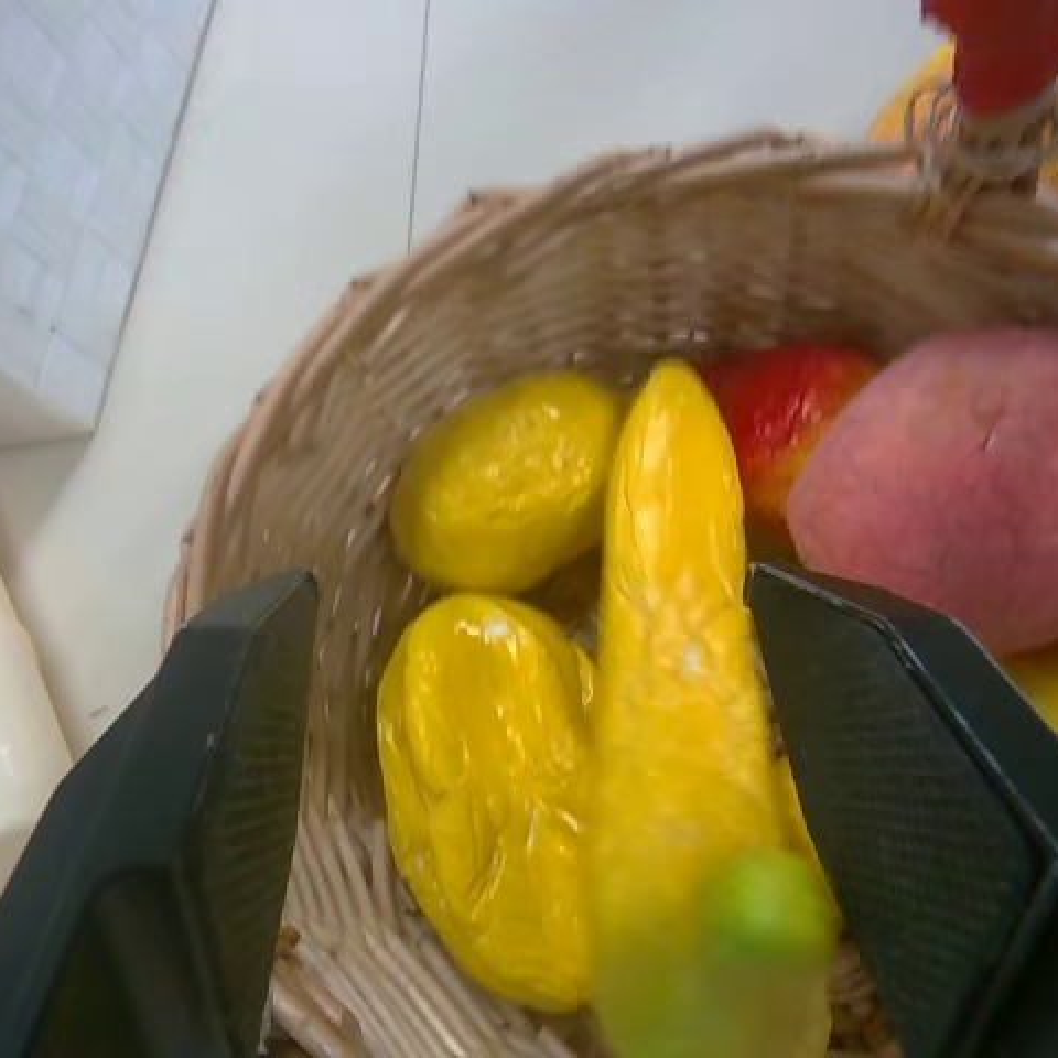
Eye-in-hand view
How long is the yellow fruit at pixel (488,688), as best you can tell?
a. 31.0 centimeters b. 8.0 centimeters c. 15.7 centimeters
b
